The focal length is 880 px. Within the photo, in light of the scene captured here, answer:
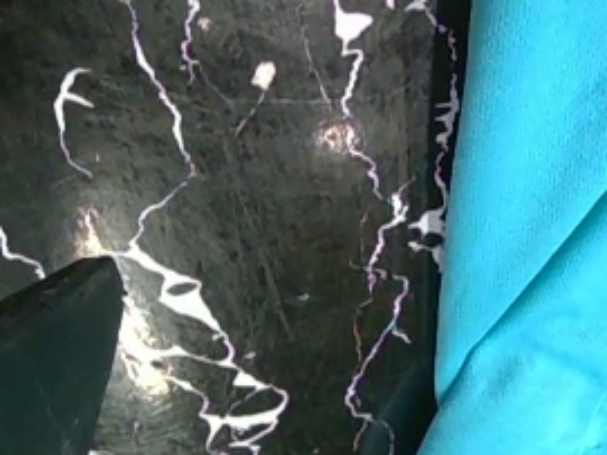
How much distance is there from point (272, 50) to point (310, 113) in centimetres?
2.0

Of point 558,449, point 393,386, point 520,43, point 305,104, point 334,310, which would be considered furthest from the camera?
point 558,449

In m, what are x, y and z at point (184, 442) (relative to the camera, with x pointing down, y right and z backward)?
(0.065, -0.035, -0.274)

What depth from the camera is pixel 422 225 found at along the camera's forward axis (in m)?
0.231

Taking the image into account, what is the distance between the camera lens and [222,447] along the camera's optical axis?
0.926ft

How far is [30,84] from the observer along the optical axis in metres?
0.171

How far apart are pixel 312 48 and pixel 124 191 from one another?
2.07 inches

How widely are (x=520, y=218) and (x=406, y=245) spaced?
0.116ft

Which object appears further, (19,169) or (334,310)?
(334,310)

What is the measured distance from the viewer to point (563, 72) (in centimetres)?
17.9

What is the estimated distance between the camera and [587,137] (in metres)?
0.194

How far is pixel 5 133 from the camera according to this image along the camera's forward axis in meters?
0.177

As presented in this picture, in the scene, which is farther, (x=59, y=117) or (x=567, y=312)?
(x=567, y=312)

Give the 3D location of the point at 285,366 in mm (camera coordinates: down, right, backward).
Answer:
(40, -5, -261)

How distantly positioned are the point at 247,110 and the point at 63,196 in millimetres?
43

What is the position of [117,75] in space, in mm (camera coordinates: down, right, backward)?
(-30, -36, -174)

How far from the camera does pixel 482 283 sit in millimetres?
233

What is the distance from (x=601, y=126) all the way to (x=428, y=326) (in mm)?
96

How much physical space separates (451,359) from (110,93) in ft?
0.455

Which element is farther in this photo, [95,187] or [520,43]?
[95,187]

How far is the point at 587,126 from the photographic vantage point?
0.627 feet

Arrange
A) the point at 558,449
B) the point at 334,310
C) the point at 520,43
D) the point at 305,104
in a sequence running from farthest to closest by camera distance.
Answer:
the point at 558,449 > the point at 334,310 > the point at 305,104 > the point at 520,43

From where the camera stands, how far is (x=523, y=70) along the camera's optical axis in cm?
17.5
